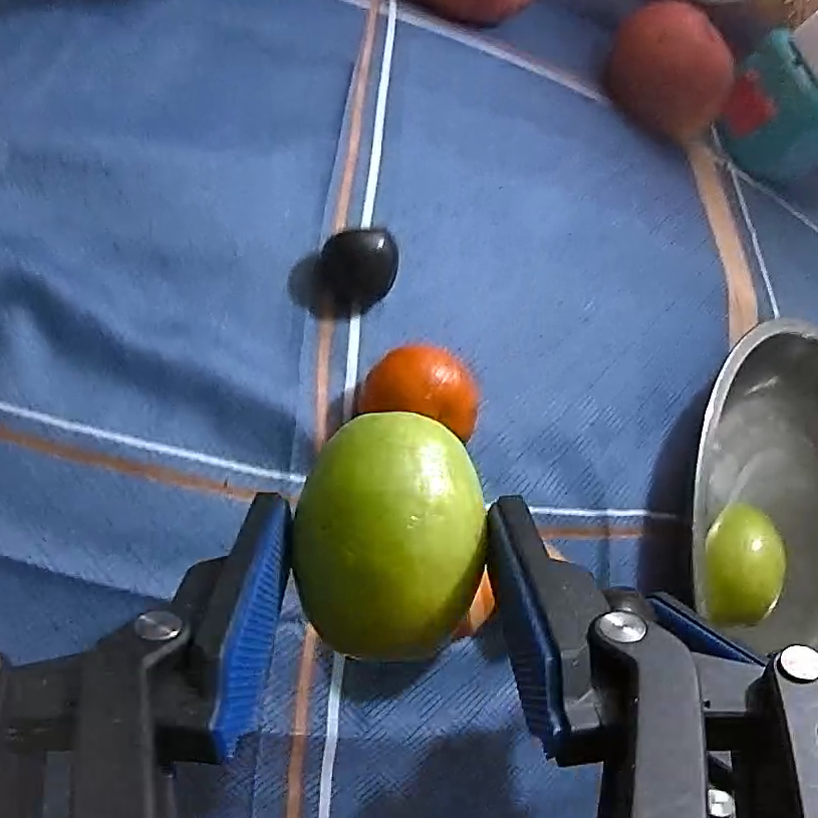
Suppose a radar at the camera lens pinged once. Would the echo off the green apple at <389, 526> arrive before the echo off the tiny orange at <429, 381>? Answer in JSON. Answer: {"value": "yes"}
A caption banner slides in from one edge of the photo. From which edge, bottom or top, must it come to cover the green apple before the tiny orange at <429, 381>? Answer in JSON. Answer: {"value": "bottom"}
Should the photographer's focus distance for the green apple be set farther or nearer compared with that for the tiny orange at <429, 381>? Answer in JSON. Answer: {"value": "nearer"}
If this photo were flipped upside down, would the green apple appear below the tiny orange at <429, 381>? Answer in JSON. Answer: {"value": "no"}
